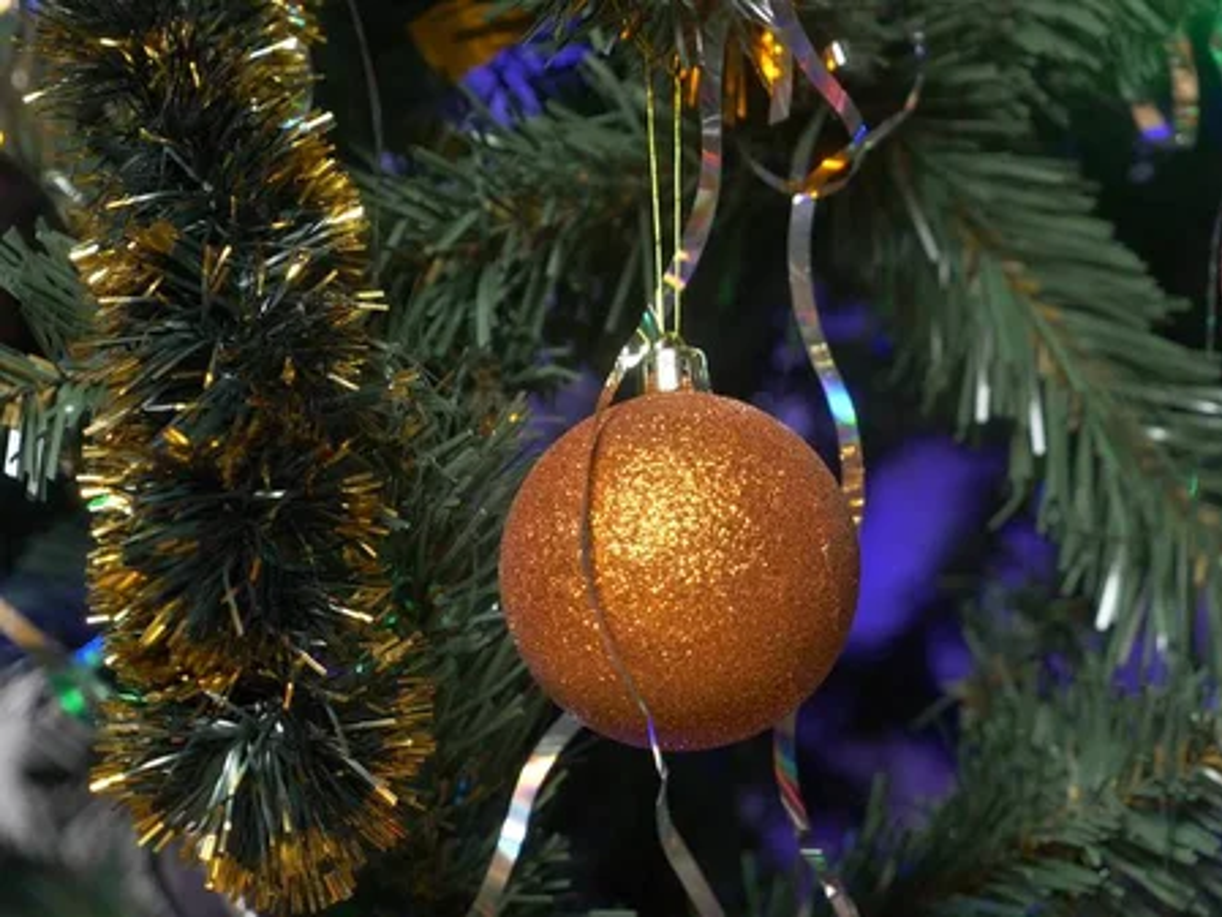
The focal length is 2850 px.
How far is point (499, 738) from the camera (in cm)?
55.9
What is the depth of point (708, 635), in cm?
47.1
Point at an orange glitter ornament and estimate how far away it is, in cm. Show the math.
Position in the image: (681, 570)
Edges: (502, 583), (858, 556)
Size in pixels = √((858 − 502)² + (583 − 556)²) = 357 px
Physical size ≈ 6.0 cm
Distance from the camera = focal length × physical size / size in pixels = 2850 × 6.0 / 357 = 47.9 cm
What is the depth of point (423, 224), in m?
0.588
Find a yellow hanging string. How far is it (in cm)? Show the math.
Position in the image: (657, 208)
Edges: (649, 69), (659, 330)
Size in pixels = √((659 − 649)² + (330 − 69)²) = 261 px
Physical size ≈ 4.7 cm
Distance from the camera = focal length × physical size / size in pixels = 2850 × 4.7 / 261 = 51.3 cm
